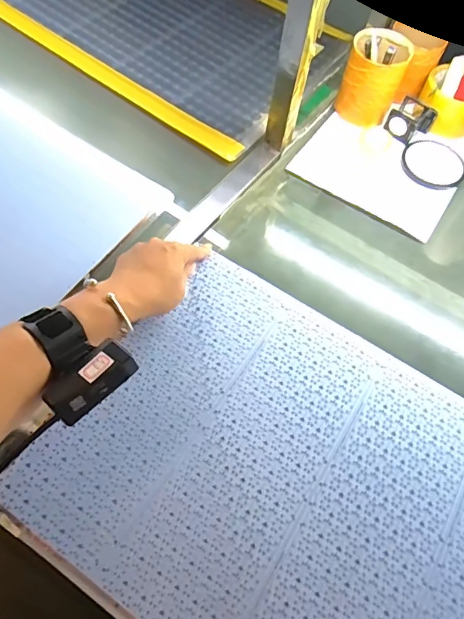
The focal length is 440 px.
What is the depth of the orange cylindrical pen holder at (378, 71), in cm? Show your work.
Edge pixels: (390, 29), (349, 123)
True span ≈ 14.5 cm
Apparent span = sqrt((390 - 349)^2 + (123 - 29)^2) = 103 px
Distance from the camera = focal length * true span / apparent span = 440 * 14.5 / 103 = 61.9 cm
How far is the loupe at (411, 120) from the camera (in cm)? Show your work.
Edge pixels: (420, 102), (397, 140)
True span ≈ 6.6 cm
Apparent span = sqrt((420 - 397)^2 + (140 - 102)^2) = 44 px
Distance from the camera = focal length * true span / apparent span = 440 * 6.6 / 44 = 66.0 cm
